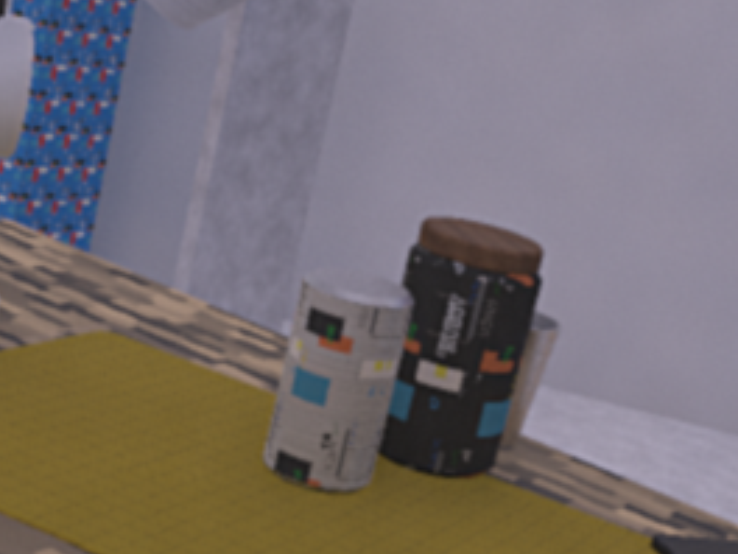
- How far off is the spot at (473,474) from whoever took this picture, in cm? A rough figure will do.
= 108
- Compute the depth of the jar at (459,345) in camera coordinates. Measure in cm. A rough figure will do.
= 105
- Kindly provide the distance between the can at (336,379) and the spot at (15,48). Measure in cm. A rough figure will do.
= 29
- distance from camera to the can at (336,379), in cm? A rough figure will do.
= 98
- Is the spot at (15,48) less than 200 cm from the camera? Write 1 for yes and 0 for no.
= 1
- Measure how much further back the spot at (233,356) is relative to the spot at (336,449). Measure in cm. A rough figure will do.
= 25
